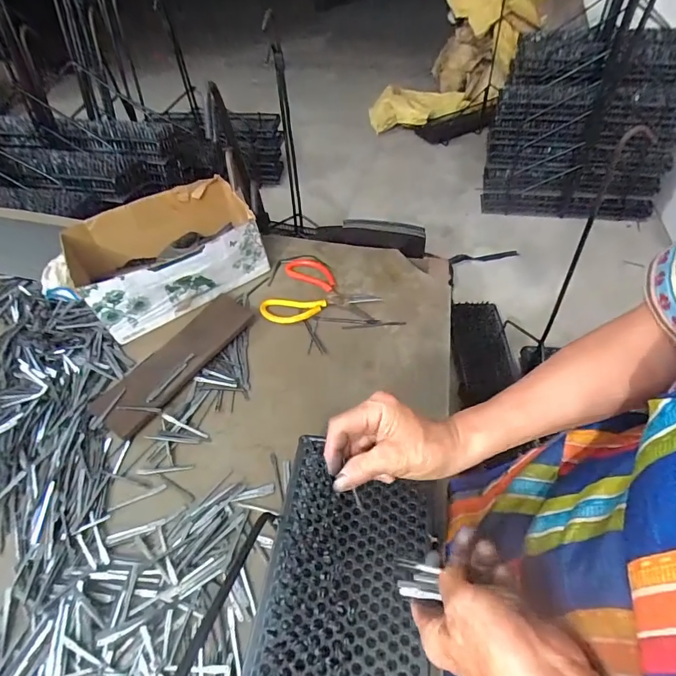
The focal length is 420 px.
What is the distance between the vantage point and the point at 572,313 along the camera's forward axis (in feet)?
4.711

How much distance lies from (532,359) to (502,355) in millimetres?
77

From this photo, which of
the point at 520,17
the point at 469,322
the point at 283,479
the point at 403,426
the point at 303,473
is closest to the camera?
the point at 403,426

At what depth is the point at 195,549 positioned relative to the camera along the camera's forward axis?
456mm

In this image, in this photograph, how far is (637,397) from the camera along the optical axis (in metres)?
0.340

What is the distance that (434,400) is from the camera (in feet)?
1.777

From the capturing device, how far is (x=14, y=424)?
57.3cm

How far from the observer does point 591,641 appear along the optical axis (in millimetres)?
265

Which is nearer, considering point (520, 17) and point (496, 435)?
point (496, 435)

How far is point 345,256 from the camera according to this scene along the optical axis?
2.558ft

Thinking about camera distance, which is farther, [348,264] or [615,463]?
[348,264]

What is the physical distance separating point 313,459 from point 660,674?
0.296m

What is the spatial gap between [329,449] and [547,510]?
0.204 m

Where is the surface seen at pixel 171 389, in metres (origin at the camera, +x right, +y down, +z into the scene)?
(-0.231, 0.072, 0.588)

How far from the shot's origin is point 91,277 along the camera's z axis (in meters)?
0.742

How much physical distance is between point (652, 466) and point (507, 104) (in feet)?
4.727

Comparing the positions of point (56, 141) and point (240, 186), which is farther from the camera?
point (56, 141)

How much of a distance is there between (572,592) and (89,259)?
0.800 metres

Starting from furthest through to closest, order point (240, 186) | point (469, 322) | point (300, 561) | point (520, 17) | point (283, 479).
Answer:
point (520, 17) > point (469, 322) > point (240, 186) > point (283, 479) > point (300, 561)

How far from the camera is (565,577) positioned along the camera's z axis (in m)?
0.311

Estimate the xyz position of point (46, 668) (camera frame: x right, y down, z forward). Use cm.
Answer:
(-26.6, 30.2, 38.7)

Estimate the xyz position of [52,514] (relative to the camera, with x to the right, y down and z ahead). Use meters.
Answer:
(-0.328, 0.203, 0.486)

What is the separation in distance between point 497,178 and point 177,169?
112.6 centimetres
